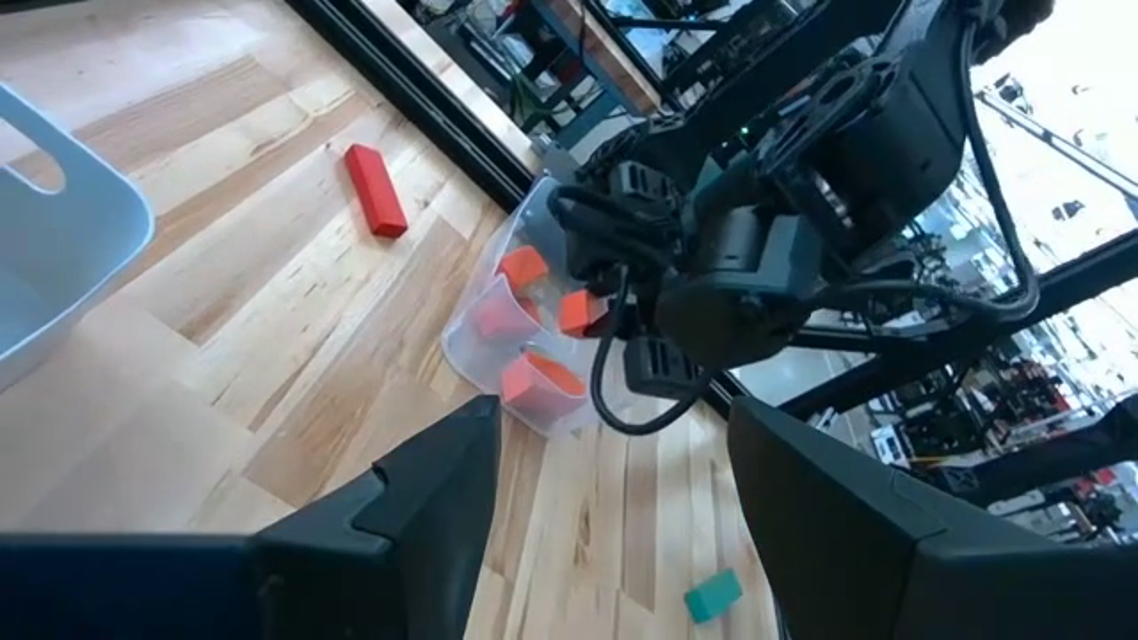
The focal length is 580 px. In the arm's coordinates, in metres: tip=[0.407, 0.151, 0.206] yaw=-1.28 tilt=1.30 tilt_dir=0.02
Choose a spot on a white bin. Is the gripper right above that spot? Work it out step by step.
White bin: at (77, 232)
Going straight down, the gripper lands: below the image
Offset right in the image: about -0.124 m
Offset up in the image: about 0.122 m
Image right, in the arm's axes = (cos(yaw), sin(yaw)) = (cos(-1.28), sin(-1.28)) = (0.287, -0.958)
Image up, in the arm's axes = (-sin(yaw), cos(yaw)) = (0.958, 0.287)
Move = offset right * image right + offset up * image up = -0.124 * (0.287, -0.958) + 0.122 * (0.958, 0.287) = (0.081, 0.154) m
Target = tip + move = (0.407, 0.151) + (0.081, 0.154) = (0.488, 0.305) m
Distance to move = sqrt(0.081^2 + 0.154^2) = 0.174 m
Lined up (within 0.02 m)? 0.174 >= 0.02, so no
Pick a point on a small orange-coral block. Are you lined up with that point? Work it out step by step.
Small orange-coral block: at (523, 265)
Going straight down, the gripper lands: below the image
Offset right in the image: about 0.101 m
Offset up in the image: about 0.330 m
Image right, in the arm's axes = (cos(yaw), sin(yaw)) = (cos(-1.28), sin(-1.28)) = (0.287, -0.958)
Image up, in the arm's axes = (-sin(yaw), cos(yaw)) = (0.958, 0.287)
Move = offset right * image right + offset up * image up = 0.101 * (0.287, -0.958) + 0.330 * (0.958, 0.287) = (0.345, -0.002) m
Target = tip + move = (0.407, 0.151) + (0.345, -0.002) = (0.752, 0.149) m
Distance to move = sqrt(0.345^2 + (-0.002)^2) = 0.345 m
Lined up (within 0.02 m)? 0.345 >= 0.02, so no
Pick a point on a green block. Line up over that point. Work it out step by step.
Green block: at (708, 598)
Going straight down, the gripper lands: below the image
Offset right in the image: about 0.347 m
Offset up in the image: about 0.135 m
Image right, in the arm's axes = (cos(yaw), sin(yaw)) = (cos(-1.28), sin(-1.28)) = (0.287, -0.958)
Image up, in the arm's axes = (-sin(yaw), cos(yaw)) = (0.958, 0.287)
Move = offset right * image right + offset up * image up = 0.347 * (0.287, -0.958) + 0.135 * (0.958, 0.287) = (0.229, -0.294) m
Target = tip + move = (0.407, 0.151) + (0.229, -0.294) = (0.636, -0.143) m
Distance to move = sqrt(0.229^2 + (-0.294)^2) = 0.373 m
Lined up before the move (within 0.02 m)? 0.373 >= 0.02, so no
